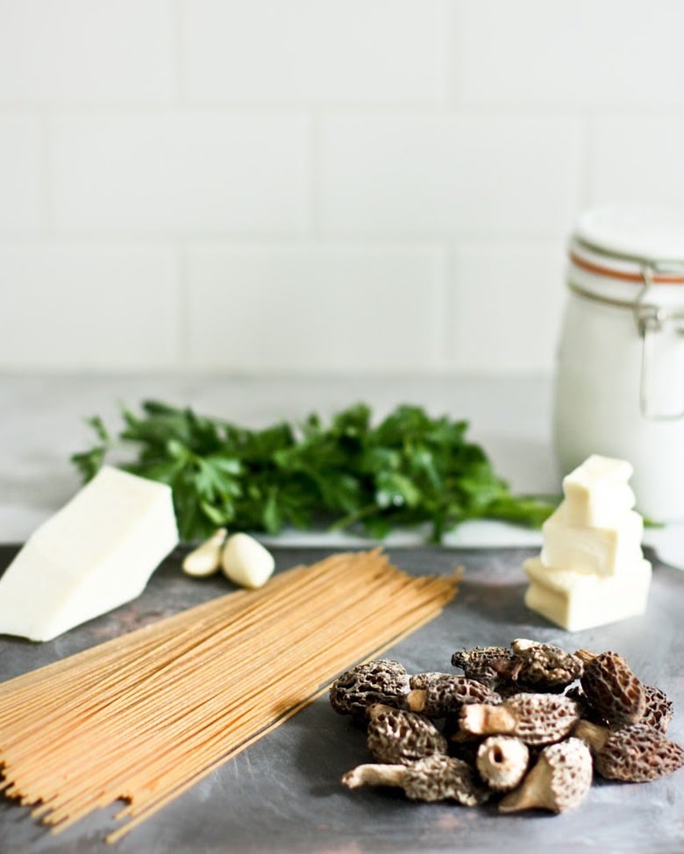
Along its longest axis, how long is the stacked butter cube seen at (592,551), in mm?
74 millimeters
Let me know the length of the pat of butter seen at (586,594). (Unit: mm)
52 millimeters
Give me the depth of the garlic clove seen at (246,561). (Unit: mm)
839 millimeters
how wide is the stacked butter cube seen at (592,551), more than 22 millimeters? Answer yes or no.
yes
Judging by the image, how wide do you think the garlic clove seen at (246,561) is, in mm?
21 millimeters
